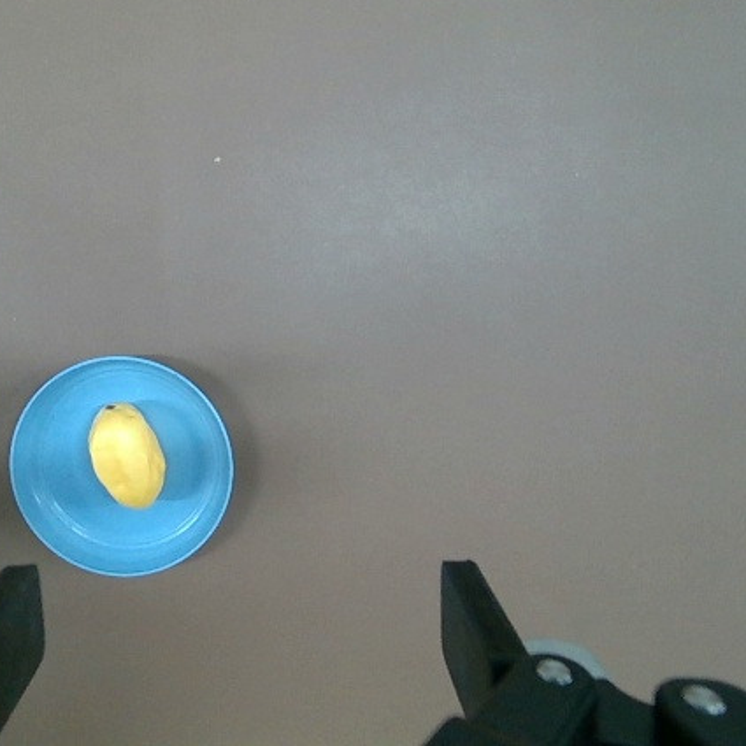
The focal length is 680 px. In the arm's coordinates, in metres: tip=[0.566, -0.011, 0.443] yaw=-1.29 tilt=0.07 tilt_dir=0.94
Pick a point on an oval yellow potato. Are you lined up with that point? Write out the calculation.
Oval yellow potato: at (129, 460)
Where the gripper would land: (290, 363)
Error right in the picture ≈ -0.129 m
Error up in the picture ≈ -0.070 m
Picture right, in the arm's axes = (cos(yaw), sin(yaw)) = (cos(-1.29), sin(-1.29)) = (0.277, -0.961)
Picture up, in the arm's axes = (-sin(yaw), cos(yaw)) = (0.961, 0.277)
Move = error right × picture right + error up × picture up = -0.129 × (0.277, -0.961) + (-0.070) × (0.961, 0.277) = (-0.103, 0.105) m
New position = tip + move = (0.566, -0.011) + (-0.103, 0.105) = (0.463, 0.094) m
Length of the move = √((-0.103)² + 0.105²) = 0.147 m
Lined up (within 0.02 m)? 0.147 ≥ 0.02, so no
